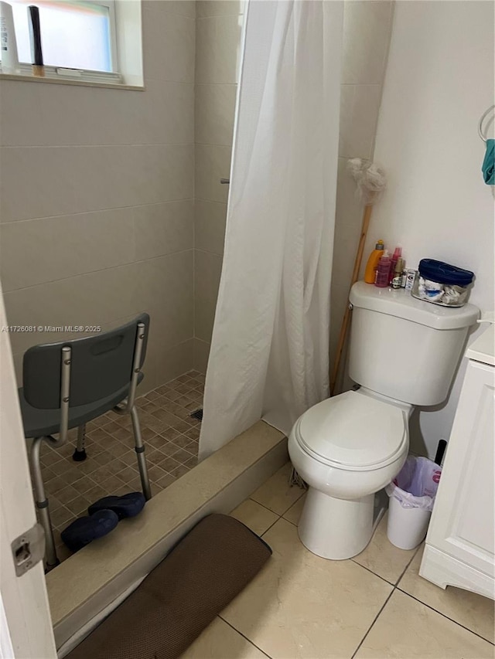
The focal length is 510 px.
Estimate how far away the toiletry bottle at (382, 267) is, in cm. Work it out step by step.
Edges: (385, 252), (380, 287)
Actual size ≈ 12.9 cm
Size in pixels = √((385 - 380)² + (287 - 252)²) = 35 px
Distance = focal length × actual size / size in pixels = 510 × 12.9 / 35 = 188.0 cm
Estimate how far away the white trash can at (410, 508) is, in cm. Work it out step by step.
Edges: (421, 456), (399, 549)
Actual size ≈ 31.9 cm
Size in pixels = √((421 - 399)² + (549 - 456)²) = 96 px
Distance = focal length × actual size / size in pixels = 510 × 31.9 / 96 = 169.5 cm
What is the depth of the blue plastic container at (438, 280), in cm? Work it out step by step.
Edges: (414, 275), (470, 293)
Actual size ≈ 19.4 cm
Size in pixels = √((470 - 414)² + (293 - 275)²) = 59 px
Distance = focal length × actual size / size in pixels = 510 × 19.4 / 59 = 167.7 cm
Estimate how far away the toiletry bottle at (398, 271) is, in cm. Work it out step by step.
Edges: (400, 257), (396, 289)
Actual size ≈ 11.7 cm
Size in pixels = √((400 - 396)² + (289 - 257)²) = 32 px
Distance = focal length × actual size / size in pixels = 510 × 11.7 / 32 = 186.5 cm
